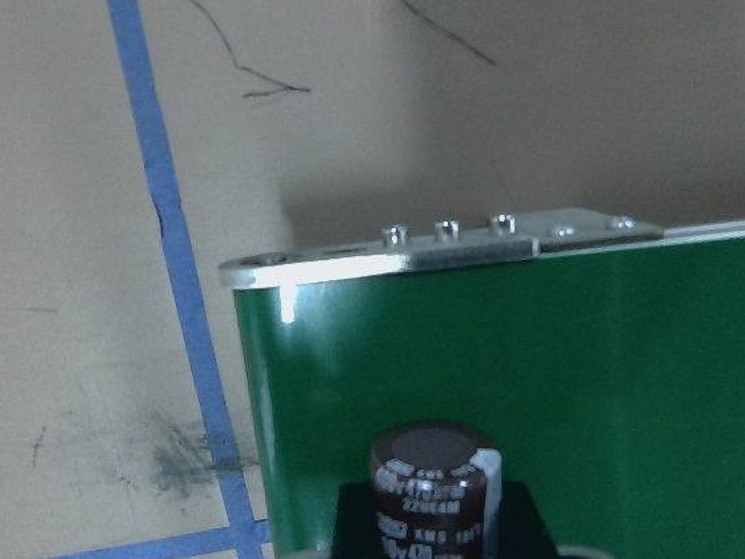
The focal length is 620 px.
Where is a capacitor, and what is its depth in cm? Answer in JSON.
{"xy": [435, 470], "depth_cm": 13.7}
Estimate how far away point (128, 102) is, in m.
0.21
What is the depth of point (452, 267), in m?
0.16
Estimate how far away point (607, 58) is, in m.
0.22
